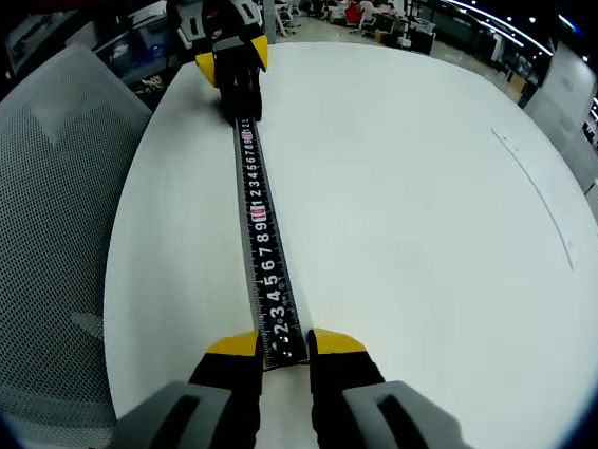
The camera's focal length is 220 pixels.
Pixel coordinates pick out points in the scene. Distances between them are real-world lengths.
The distance of the spot at pixel (458, 114) from the spot at pixel (202, 150) is about 40.6 cm.
From the spot at pixel (159, 203) to the spot at pixel (471, 152) it is 37.9 cm.
Of the spot at pixel (385, 371) and the spot at pixel (202, 150), the more distant from the viewpoint is the spot at pixel (202, 150).
From the look of it, the spot at pixel (458, 114) is 28.3 cm from the camera.
The spot at pixel (341, 339) sits 9.3 cm from the camera.
Along the viewing axis, the spot at pixel (471, 152) lies beyond the spot at pixel (159, 203) by 5.0 cm.
